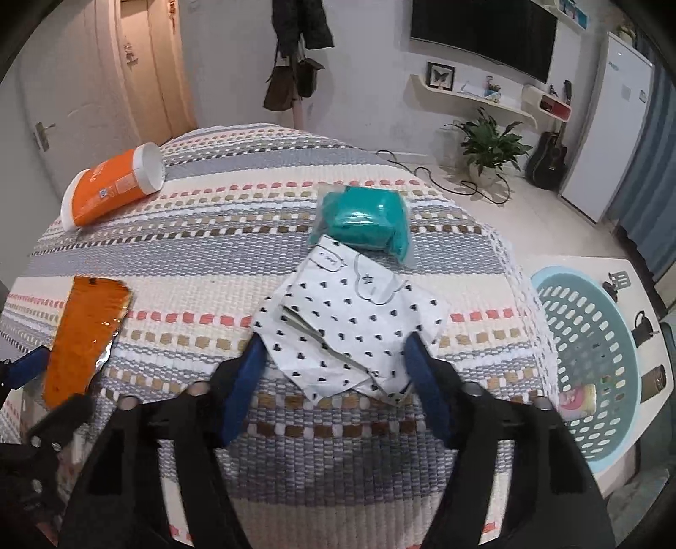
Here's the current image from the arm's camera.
What distance is there between point column 308, row 61 and point column 465, row 262? In millimeters, please. Digits only. 1362
What distance is there between point column 300, row 171 and point column 426, row 439? In millimeters, please. Digits only. 223
What distance is there between point column 363, row 59 and point column 173, row 80? In millimeters, please. Digits only. 2351
Is point column 426, row 439 or is point column 465, row 262 the farther one from the camera? point column 465, row 262
Estimate the extra distance from the camera to point column 173, row 80 compared with point column 300, row 171. In millimeters, please. Digits only. 1656
Which is closer: point column 429, row 169, point column 308, row 61? point column 308, row 61
